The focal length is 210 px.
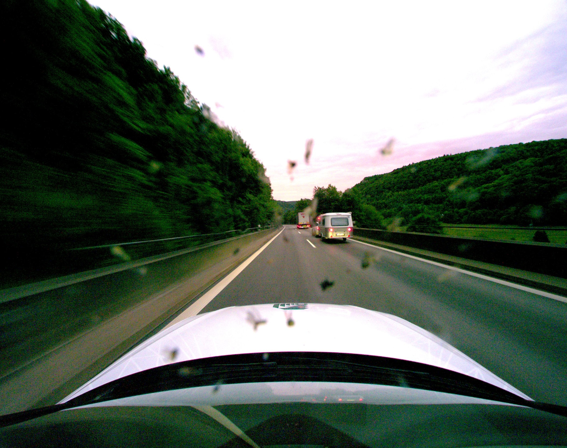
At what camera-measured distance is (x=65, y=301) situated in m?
2.58

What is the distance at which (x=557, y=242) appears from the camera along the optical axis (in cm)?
514

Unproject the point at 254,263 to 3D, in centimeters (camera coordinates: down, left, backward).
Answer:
(157, 128, -832)

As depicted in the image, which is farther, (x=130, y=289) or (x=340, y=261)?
(x=340, y=261)

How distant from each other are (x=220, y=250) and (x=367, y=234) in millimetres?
12409

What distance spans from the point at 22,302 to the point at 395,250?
12.0 m

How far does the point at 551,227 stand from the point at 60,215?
532 inches

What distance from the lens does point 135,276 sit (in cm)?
375

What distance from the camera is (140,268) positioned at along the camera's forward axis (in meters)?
3.92

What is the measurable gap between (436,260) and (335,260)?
3.70 meters

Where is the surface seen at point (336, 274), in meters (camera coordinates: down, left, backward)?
(1.49, -1.44, -6.17)

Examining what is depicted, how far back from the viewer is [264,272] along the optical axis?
21.9ft

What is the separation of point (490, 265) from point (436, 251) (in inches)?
108

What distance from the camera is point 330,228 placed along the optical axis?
1437 centimetres

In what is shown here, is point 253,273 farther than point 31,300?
Yes

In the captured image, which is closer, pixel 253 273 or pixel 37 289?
pixel 37 289

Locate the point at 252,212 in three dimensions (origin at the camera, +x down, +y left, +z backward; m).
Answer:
(-1.77, 5.87, -36.14)

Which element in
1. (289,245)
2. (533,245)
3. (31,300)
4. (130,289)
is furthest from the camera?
(289,245)

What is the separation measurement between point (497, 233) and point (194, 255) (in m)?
9.13

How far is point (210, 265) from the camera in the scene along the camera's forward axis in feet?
23.8

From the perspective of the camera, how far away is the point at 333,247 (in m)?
12.9

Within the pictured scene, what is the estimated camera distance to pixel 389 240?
1313 cm

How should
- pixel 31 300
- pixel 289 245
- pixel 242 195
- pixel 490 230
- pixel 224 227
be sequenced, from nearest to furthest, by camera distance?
1. pixel 31 300
2. pixel 490 230
3. pixel 289 245
4. pixel 224 227
5. pixel 242 195
